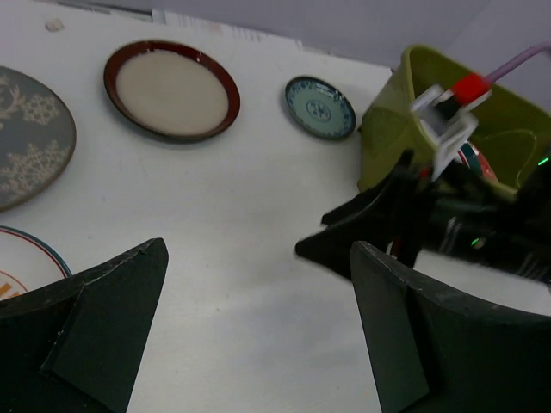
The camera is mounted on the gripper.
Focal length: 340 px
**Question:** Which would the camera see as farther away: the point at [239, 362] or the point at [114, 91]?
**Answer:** the point at [114, 91]

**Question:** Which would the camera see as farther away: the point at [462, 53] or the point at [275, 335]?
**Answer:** the point at [462, 53]

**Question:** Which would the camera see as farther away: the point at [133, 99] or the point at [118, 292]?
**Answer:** the point at [133, 99]

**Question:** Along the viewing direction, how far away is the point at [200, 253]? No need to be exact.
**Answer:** 17 in

